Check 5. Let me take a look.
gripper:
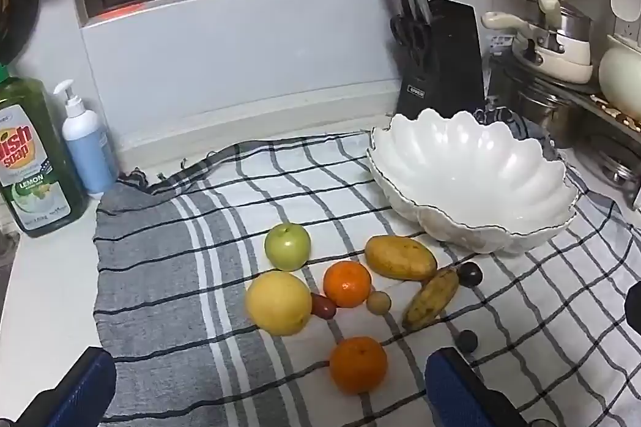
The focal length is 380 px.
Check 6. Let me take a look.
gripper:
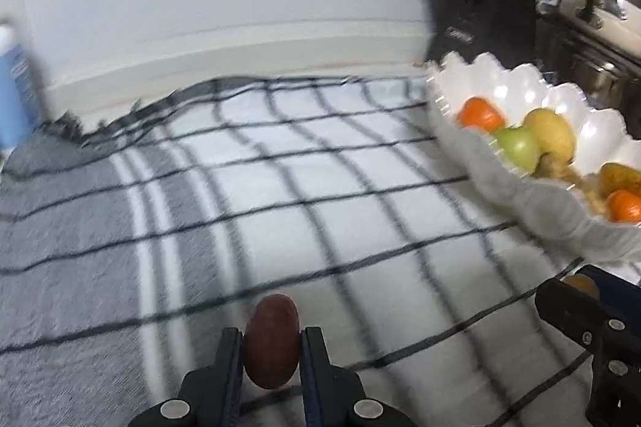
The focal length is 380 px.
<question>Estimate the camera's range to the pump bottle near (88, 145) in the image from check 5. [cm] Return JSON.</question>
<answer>{"estimate_cm": 47.1}</answer>
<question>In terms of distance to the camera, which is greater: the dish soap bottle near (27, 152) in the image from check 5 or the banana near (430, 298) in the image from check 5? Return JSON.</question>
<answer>{"estimate": "dish soap bottle"}</answer>
